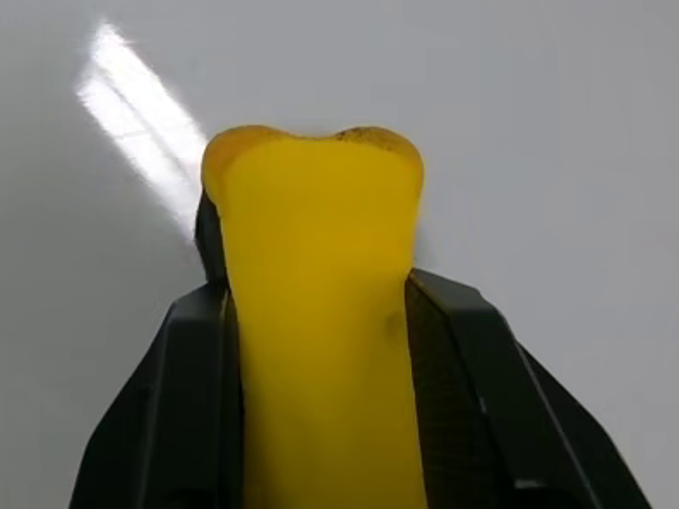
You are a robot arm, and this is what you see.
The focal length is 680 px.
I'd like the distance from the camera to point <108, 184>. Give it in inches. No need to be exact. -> 5 in
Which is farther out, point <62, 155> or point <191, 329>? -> point <62, 155>
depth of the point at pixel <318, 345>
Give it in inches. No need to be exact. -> 4 in
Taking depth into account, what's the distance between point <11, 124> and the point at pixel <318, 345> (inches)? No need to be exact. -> 3 in
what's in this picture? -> a long yellow object with a browner, notched end sits between two black gripper fingers, over a shiny pale grey surface with a bright reflection on it.
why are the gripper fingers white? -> they aren't white, they're black.
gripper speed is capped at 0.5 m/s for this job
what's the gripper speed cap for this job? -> 0.5 m/s
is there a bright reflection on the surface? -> yes, there's a bright white glare toward the upper left.
